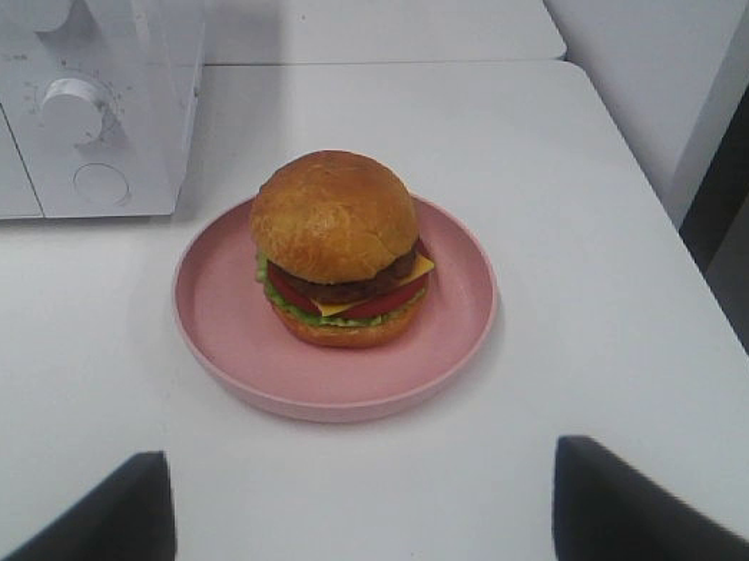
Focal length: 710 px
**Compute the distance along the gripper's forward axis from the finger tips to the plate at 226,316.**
About 33.5 cm.

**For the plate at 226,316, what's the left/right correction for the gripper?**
7.6 cm left.

